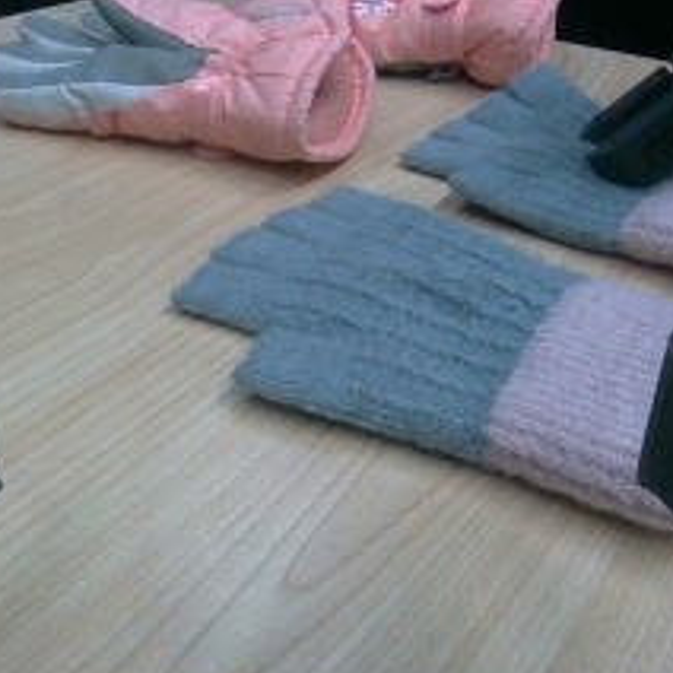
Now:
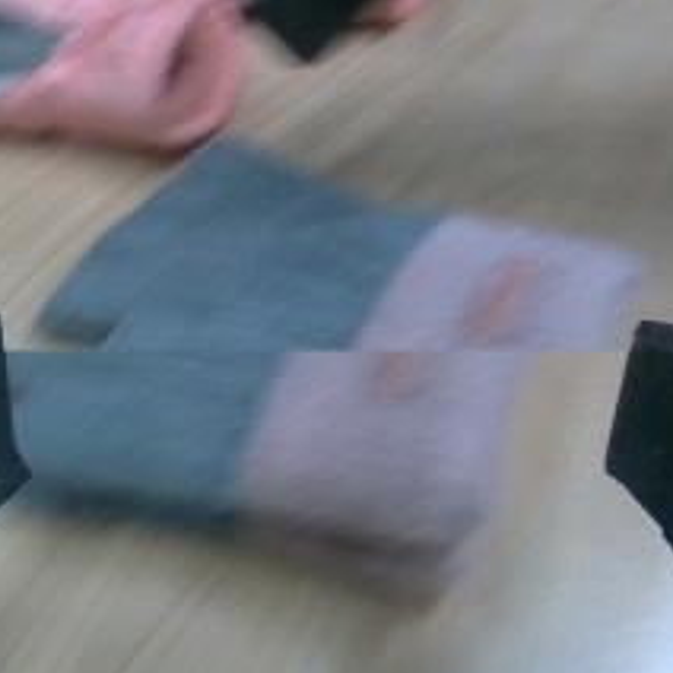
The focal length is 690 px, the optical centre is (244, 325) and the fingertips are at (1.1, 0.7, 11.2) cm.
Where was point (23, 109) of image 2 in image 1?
[162, 117]
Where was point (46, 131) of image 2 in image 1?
[179, 142]
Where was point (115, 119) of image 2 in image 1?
[256, 131]
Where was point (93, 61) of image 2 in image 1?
[235, 80]
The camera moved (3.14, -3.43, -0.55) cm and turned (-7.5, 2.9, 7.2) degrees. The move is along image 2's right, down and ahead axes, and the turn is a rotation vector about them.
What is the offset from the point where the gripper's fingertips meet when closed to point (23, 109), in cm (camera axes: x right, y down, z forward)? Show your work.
Match in image 1: (162, 117)
Lens distortion: small
With the camera's turn undone = (162, 117) rotated by (7.5, -2.9, -7.2) degrees = (89, 27)
Parallax in y = 27 - 109 = -82 px
Pixels from centre = 27 - 325 = -298 px
Depth = (focal length * move down - pixels from centre * move ahead) / parallax = (690 * (-3.43) - (-298) * (-0.55)) / (-82) = (-2366.7 - 163.9) / (-82) = -2530.6 / (-82) = 30.9 cm
Right of the camera = (x - centre x) * depth / focal length = (23 - 244) * 30.9 / 690 = -9.9 cm
Down from the camera = (y - centre y) * depth / focal length = (109 - 325) * 30.9 / 690 = -9.7 cm
Offset = (right, down, depth) - fingertips = (-9.9, -9.7, 30.9) - (1.1, 0.7, 11.2) = (-11.0, -10.4, 19.7) cm
If I closed now, would that point be between the fingertips? no
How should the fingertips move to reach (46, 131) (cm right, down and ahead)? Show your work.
Match in image 1: (179, 142)
Lens distortion: small
With the camera's turn undone = (179, 142) rotated by (7.5, -2.9, -7.2) degrees = (110, 52)
Parallax in y = 52 - 131 = -79 px
Pixels from centre = 52 - 325 = -273 px
Depth = (focal length * move down - pixels from centre * move ahead) / parallax = (690 * (-3.43) - (-273) * (-0.55)) / (-79) = (-2366.7 - 150.15) / (-79) = -2516.85 / (-79) = 31.9 cm
Right of the camera = (x - centre x) * depth / focal length = (46 - 244) * 31.9 / 690 = -9.2 cm
Down from the camera = (y - centre y) * depth / focal length = (131 - 325) * 31.9 / 690 = -9.0 cm
Offset = (right, down, depth) - fingertips = (-9.2, -9.0, 31.9) - (1.1, 0.7, 11.2) = (-10.3, -9.7, 20.7) cm
If I closed now, would that point be between the fingertips? no
